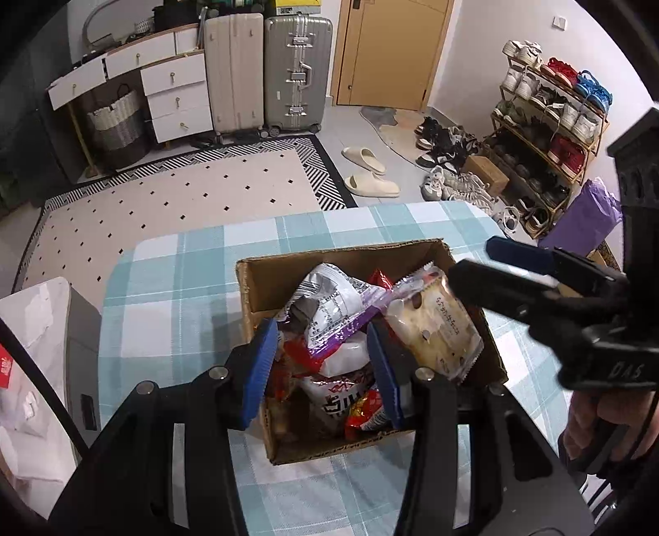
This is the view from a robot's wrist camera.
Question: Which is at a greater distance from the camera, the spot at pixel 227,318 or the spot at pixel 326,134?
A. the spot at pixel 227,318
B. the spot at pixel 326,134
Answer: B

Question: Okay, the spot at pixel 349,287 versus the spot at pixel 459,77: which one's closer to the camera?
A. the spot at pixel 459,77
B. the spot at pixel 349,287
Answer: B

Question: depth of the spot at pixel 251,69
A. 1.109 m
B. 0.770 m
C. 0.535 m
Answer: A

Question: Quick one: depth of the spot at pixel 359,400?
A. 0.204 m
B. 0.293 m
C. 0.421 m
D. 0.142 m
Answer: A

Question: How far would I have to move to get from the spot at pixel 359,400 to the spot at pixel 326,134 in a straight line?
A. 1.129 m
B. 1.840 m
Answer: B

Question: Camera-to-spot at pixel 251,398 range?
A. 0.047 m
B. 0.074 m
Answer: B

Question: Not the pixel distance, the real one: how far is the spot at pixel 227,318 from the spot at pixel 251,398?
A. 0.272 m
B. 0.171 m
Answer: A

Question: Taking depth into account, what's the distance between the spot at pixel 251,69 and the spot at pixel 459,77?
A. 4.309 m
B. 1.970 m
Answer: B

